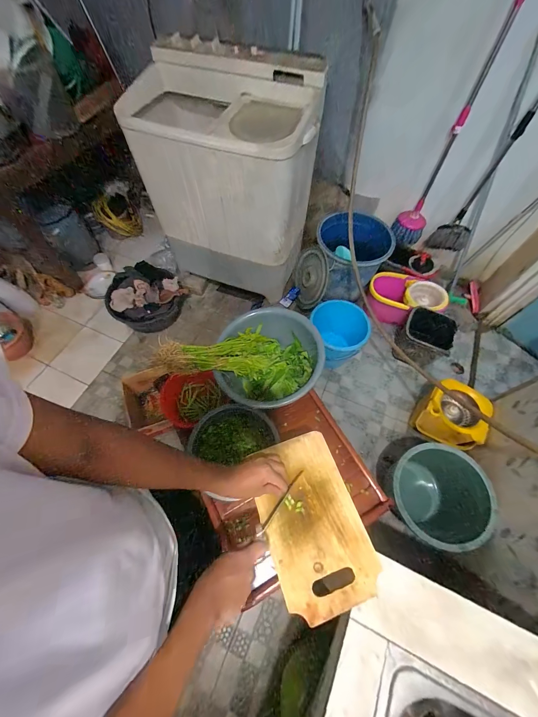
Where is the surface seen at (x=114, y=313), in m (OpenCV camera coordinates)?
(-0.884, -0.259, 1.559)

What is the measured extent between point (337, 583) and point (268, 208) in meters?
1.506

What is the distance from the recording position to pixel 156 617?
33.2 cm

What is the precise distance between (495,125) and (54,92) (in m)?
1.950

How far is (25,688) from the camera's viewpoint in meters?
0.182

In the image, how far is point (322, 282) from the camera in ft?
5.274

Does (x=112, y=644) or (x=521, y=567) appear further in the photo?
(x=521, y=567)

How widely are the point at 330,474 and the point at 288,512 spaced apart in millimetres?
114

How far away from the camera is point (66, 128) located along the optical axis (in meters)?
1.285

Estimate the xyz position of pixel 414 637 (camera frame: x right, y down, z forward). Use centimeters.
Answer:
(28.6, 54.9, 53.5)

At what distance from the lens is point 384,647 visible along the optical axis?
21.08 inches

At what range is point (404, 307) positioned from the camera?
64.13 inches

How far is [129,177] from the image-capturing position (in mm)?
1521

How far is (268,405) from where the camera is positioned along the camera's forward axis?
69.4 cm

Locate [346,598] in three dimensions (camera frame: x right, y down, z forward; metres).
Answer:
(0.134, 0.412, 0.467)

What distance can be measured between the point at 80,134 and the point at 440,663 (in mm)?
2260

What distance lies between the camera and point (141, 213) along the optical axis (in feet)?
5.675

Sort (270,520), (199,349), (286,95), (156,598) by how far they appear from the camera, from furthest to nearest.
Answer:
(286,95) → (199,349) → (270,520) → (156,598)

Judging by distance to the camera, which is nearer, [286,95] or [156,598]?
[156,598]

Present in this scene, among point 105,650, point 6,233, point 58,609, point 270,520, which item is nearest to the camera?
point 58,609

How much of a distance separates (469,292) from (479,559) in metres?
1.567

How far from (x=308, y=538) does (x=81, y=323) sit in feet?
5.858

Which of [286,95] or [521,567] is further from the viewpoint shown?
[286,95]
